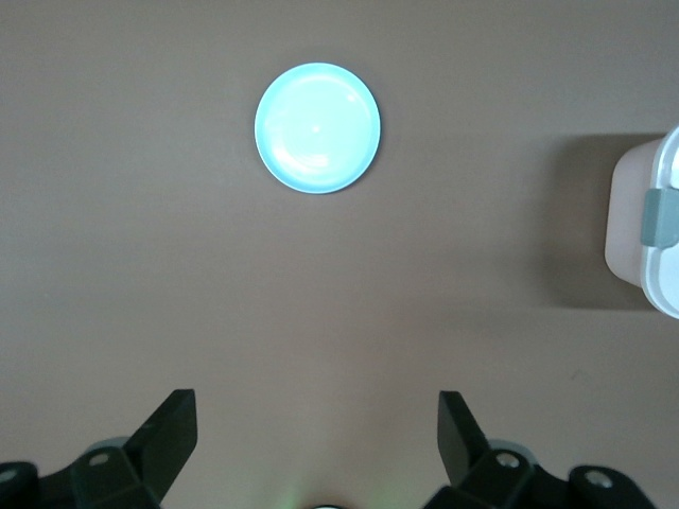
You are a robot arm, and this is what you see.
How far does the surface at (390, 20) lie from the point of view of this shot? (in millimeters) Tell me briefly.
The depth is 589 millimetres.

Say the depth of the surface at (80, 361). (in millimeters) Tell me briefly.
That's 710 millimetres.

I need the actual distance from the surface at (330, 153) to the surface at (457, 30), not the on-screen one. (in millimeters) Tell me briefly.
My estimate is 251 millimetres.

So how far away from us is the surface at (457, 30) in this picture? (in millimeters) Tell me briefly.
Around 584 millimetres.

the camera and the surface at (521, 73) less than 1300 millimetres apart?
Yep.

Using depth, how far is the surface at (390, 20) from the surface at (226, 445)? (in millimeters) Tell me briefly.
Somewhere around 733 millimetres.

